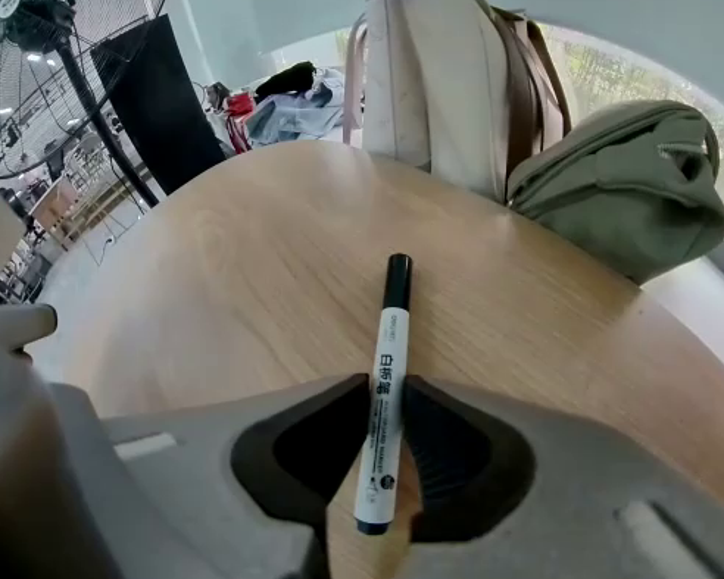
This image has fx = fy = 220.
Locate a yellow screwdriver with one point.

not found

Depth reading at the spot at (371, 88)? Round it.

20 centimeters

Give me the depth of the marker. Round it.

11 centimeters

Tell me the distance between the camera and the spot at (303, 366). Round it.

13 centimeters

